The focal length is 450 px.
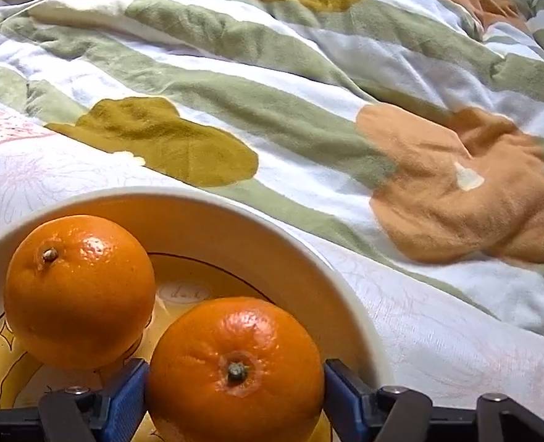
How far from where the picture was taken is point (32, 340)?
152mm

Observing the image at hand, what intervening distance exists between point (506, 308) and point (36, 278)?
421 mm

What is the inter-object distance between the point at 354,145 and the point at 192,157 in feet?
0.58

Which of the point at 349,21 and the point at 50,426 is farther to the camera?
the point at 349,21

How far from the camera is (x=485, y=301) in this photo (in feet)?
1.38

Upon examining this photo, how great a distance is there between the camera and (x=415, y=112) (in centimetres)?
57.8

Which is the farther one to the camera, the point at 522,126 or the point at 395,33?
the point at 395,33

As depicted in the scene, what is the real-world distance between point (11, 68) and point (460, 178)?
28.21 inches

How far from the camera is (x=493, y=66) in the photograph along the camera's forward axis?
0.59 meters

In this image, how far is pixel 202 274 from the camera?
0.674 feet

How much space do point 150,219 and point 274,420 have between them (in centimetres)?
11.7

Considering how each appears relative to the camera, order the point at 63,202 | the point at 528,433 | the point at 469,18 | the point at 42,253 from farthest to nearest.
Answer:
the point at 469,18 → the point at 63,202 → the point at 42,253 → the point at 528,433

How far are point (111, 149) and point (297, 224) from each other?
24.6cm

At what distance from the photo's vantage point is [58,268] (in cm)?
15.1

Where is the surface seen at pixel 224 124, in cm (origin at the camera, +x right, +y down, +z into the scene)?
(-5.6, -11.7, 54.5)

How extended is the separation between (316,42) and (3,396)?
0.61 metres

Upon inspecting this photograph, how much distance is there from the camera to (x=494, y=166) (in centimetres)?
50.6

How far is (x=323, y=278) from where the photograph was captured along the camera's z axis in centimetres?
17.6

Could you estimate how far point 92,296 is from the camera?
5.94 inches

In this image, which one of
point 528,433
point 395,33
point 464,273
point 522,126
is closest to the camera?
point 528,433

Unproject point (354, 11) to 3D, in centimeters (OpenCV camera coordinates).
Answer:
(12.8, -31.7, 63.9)

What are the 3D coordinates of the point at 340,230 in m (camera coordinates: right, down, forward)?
(0.067, 0.009, 0.446)

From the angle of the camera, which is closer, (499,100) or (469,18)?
(499,100)
